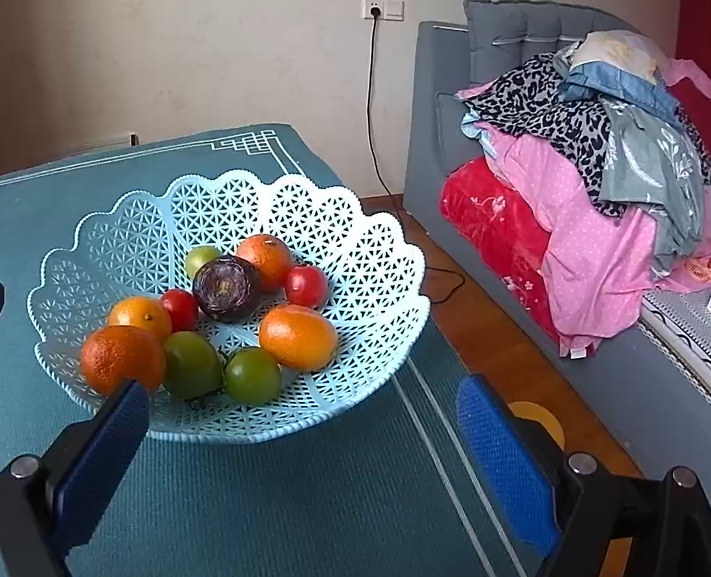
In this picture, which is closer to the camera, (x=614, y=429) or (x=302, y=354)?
(x=302, y=354)

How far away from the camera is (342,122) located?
1.554m

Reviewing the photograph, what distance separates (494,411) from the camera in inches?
3.81

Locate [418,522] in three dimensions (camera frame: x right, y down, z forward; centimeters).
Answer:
(3.1, 10.7, 16.5)

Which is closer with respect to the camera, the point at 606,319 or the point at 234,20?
the point at 606,319

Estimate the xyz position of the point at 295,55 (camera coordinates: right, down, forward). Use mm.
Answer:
(-199, -850, 1314)

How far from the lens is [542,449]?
0.080 m

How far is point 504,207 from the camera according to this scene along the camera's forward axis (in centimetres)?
128.8

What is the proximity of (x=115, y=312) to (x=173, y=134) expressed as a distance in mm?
1362

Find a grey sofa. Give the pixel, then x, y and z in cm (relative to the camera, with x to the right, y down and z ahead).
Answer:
[508, 46], at (63.4, -93.0, 133.7)

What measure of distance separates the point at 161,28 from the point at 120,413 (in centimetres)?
144.3

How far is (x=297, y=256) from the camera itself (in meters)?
0.287

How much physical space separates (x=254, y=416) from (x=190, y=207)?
0.559 ft

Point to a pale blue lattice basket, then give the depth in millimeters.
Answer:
(348, 226), 275 millimeters

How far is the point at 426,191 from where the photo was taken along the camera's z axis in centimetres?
166.7

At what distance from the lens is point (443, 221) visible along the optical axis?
1607mm

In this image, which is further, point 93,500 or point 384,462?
point 384,462

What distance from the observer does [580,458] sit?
7.5 centimetres

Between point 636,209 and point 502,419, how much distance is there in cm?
103.1
